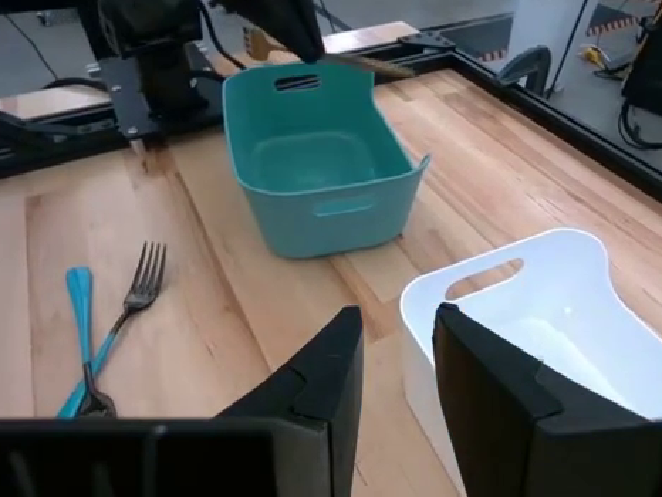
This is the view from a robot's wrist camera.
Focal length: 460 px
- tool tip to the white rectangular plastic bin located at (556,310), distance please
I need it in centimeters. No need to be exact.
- 25 cm
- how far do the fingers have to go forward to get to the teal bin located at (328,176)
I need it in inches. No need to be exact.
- 14 in
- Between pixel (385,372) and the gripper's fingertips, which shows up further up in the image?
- The gripper's fingertips
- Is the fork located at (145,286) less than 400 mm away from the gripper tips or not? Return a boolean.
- True
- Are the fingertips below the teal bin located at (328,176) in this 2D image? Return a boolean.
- True
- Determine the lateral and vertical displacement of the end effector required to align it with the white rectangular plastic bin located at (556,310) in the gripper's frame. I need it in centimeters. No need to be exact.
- Right by 13 cm and down by 10 cm
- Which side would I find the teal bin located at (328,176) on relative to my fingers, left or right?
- Left
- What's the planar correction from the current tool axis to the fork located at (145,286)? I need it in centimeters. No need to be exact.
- Left by 17 cm and down by 10 cm
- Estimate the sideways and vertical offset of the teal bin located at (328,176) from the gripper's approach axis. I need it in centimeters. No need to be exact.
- Left by 4 cm and down by 4 cm
